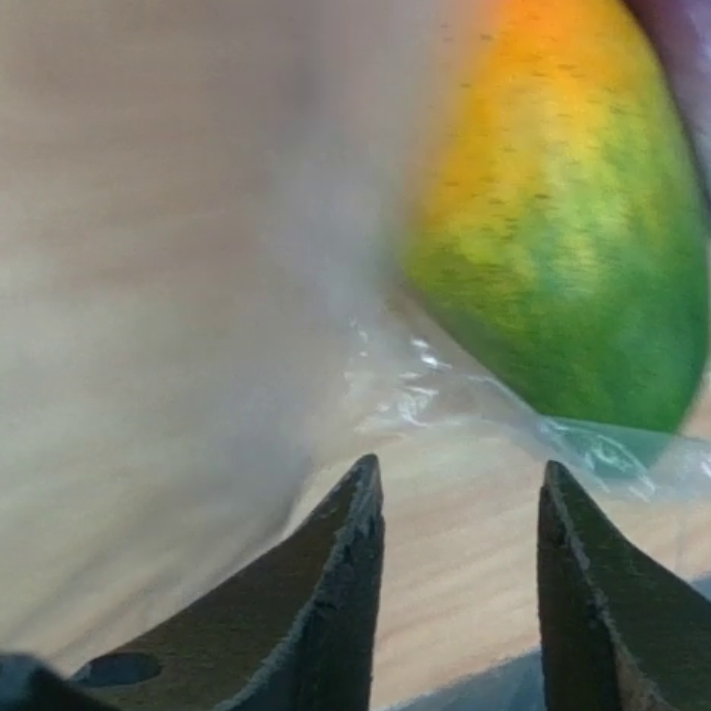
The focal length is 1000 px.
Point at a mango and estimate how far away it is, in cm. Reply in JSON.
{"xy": [555, 234], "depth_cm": 17.9}
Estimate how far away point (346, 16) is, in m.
0.219
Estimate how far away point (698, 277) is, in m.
0.196
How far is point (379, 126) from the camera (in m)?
0.224
